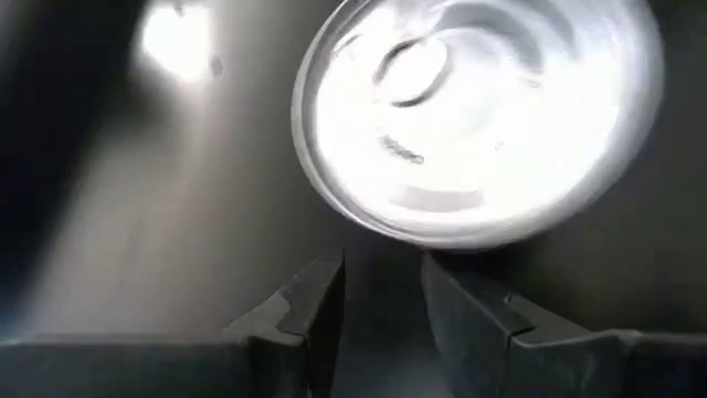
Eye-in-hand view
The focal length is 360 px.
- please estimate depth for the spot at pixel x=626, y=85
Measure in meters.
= 0.086
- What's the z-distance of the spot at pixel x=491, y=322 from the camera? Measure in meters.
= 0.065
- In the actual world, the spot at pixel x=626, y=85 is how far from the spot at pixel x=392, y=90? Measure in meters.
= 0.058
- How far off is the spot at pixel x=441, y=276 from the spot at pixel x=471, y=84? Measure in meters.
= 0.053
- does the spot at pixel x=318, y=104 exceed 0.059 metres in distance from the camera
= yes
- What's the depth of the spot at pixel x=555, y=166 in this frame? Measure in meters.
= 0.087
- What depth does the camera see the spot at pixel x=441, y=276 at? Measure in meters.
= 0.088
